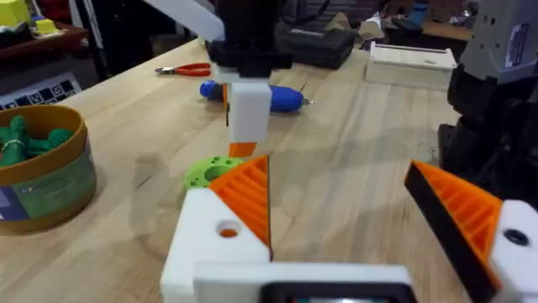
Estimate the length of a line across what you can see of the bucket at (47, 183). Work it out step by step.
Real span ≈ 15.4 cm
Edges: (48, 105), (48, 227)
Span in pixels = 227 − 105 = 122 px
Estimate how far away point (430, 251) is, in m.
0.343
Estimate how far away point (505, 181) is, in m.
0.374
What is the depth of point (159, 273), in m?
0.313
